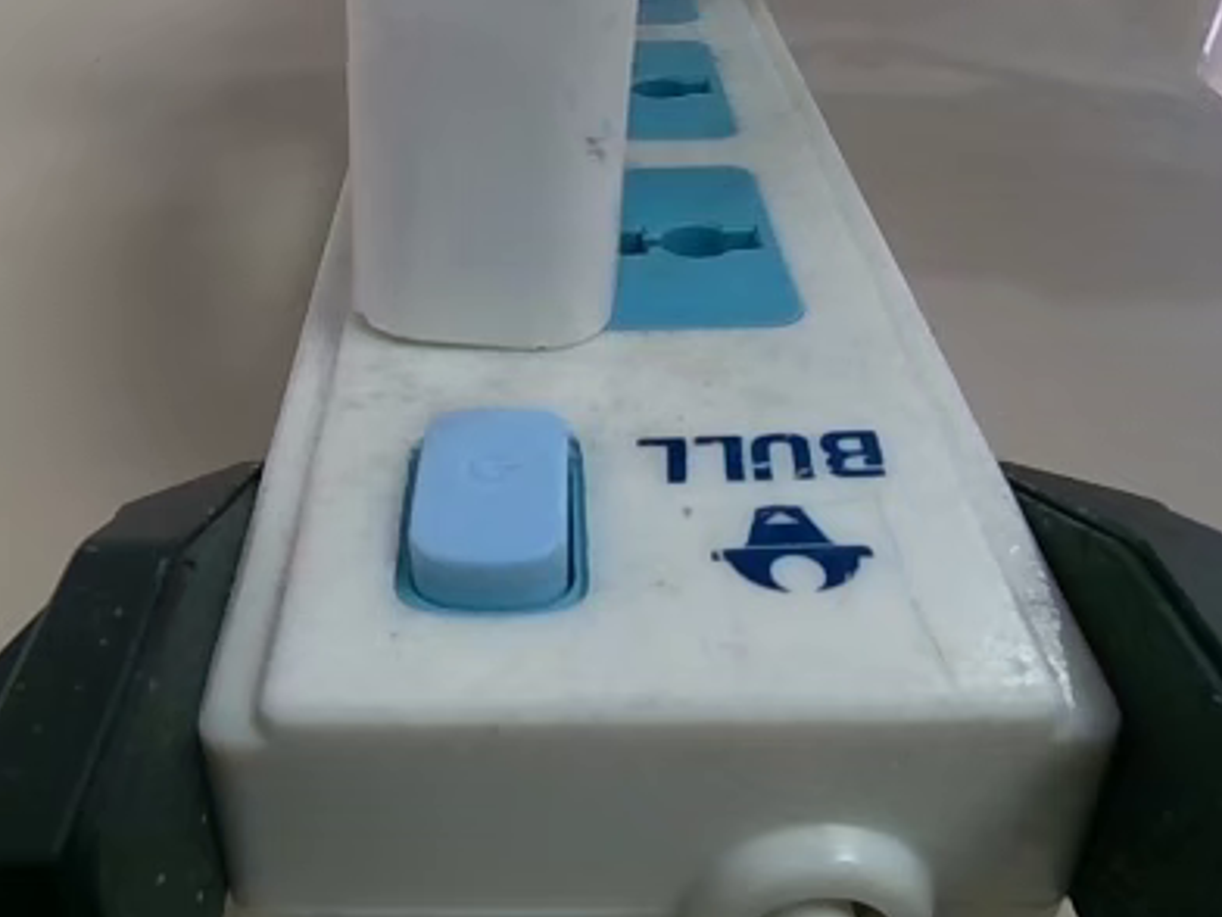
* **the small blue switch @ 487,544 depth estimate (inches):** 3.2
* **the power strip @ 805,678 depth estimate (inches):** 3.0
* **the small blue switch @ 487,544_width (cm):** 1.1
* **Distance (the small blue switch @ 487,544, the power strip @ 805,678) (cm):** 2.2
